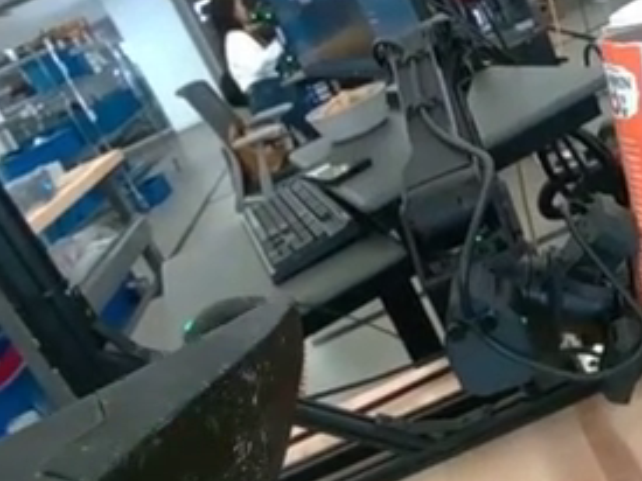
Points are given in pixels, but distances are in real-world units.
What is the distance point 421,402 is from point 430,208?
0.346 metres

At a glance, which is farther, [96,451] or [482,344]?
[482,344]

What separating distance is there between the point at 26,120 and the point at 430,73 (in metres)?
5.110

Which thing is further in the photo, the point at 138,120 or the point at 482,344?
the point at 138,120

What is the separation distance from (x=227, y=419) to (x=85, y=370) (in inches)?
25.54

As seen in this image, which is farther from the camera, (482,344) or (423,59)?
(423,59)

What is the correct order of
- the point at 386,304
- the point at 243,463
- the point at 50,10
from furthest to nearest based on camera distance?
the point at 50,10
the point at 386,304
the point at 243,463

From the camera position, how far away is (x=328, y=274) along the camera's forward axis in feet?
4.178

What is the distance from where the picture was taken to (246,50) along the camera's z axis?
4.587m

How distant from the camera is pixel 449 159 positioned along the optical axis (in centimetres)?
60.5

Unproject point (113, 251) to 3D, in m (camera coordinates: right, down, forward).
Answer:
(-0.869, 0.040, 3.492)

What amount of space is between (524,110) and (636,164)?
29.46 inches

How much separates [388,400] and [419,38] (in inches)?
17.02

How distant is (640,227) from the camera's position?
21.12 inches

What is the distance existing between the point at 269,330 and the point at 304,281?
1.188 meters

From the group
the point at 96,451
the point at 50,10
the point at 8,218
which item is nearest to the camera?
the point at 96,451

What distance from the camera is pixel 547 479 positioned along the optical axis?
2.123 feet

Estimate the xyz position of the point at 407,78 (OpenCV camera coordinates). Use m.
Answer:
(0.079, -0.147, 0.674)

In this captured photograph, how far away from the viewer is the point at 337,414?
2.504 ft

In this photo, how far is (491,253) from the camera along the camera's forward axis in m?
0.557

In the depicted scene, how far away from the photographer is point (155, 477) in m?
0.072

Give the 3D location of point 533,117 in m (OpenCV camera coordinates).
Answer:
(0.343, -0.198, 1.176)

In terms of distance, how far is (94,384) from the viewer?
70.5 cm
